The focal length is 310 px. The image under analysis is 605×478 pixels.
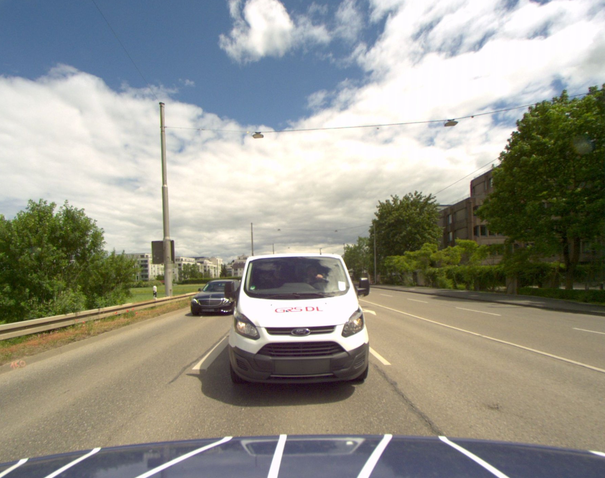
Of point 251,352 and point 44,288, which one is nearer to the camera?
point 251,352

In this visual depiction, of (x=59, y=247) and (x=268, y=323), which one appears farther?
(x=59, y=247)

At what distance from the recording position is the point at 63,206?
8.08 meters

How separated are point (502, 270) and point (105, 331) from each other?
27709mm

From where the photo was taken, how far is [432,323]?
1070cm

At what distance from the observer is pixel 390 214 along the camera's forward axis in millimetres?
50648

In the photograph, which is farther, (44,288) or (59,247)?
(59,247)

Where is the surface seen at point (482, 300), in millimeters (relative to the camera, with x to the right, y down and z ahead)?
(10539, 3695, 18638)

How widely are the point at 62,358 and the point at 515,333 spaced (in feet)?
37.4

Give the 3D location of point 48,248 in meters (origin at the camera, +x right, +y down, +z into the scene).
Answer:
(-6.92, 0.28, 8.09)

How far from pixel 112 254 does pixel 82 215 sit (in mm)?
2449

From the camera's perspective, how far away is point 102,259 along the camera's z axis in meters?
9.07

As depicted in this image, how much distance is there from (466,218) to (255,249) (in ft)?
110

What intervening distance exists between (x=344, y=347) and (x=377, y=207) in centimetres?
5201

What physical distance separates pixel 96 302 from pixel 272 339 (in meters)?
9.40

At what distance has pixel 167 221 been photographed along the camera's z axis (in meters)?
16.0

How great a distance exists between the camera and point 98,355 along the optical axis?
6.45m

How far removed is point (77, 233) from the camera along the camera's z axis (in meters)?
8.23

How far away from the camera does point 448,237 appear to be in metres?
56.7

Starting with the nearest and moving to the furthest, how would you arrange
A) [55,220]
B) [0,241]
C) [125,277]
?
[0,241]
[55,220]
[125,277]

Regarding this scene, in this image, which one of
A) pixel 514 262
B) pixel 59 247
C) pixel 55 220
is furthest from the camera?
pixel 514 262

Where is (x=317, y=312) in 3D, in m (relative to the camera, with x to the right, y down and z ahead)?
(0.20, 1.00, 4.16)

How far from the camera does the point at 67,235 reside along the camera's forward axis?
7.91m
